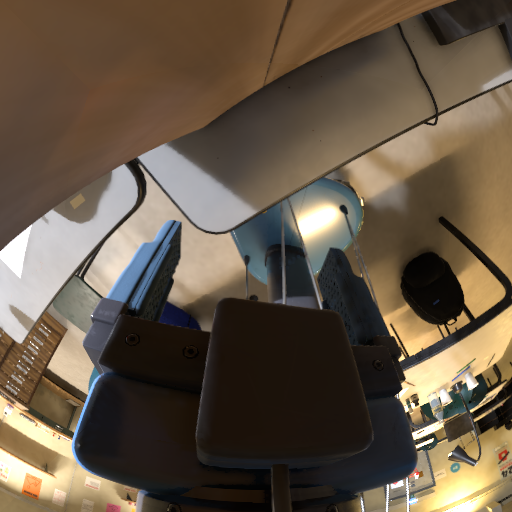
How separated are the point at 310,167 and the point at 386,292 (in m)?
1.469

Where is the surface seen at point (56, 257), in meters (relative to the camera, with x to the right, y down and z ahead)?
(-0.491, 0.004, 0.467)

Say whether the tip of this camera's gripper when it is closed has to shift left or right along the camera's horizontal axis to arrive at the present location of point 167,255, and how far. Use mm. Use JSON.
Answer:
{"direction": "left", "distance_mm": 43}

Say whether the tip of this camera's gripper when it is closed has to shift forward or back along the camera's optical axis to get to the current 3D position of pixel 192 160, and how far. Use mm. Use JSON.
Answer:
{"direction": "forward", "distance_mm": 201}

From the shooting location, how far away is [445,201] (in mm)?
1131

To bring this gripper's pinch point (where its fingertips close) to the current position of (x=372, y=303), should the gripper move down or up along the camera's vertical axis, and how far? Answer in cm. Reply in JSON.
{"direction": "down", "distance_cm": 2.7}

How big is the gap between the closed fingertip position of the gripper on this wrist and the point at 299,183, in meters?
0.261

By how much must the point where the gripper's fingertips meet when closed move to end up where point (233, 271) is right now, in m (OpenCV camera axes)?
(-0.129, 0.092, 1.260)

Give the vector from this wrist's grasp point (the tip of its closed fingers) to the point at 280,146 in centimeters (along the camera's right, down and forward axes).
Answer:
(3.9, -16.4, 19.0)

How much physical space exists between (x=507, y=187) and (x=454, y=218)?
22.94 inches

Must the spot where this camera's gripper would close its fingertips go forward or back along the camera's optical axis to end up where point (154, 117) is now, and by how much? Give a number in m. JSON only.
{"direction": "back", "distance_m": 0.072}

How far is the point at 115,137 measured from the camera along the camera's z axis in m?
0.070

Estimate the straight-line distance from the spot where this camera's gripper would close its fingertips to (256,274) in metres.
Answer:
0.933

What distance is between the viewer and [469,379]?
2.847 feet

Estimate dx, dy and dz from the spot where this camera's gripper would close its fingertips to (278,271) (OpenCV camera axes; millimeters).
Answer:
(80, 57, 700)

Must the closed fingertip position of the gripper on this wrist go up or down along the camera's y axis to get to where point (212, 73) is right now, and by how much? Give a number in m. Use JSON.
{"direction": "up", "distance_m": 0.072}

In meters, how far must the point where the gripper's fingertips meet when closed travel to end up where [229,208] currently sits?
0.265

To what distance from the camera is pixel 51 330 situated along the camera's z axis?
1675 mm

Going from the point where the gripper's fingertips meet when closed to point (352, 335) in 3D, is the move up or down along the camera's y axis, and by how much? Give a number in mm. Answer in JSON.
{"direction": "down", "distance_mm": 40}

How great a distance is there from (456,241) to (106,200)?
1.868m
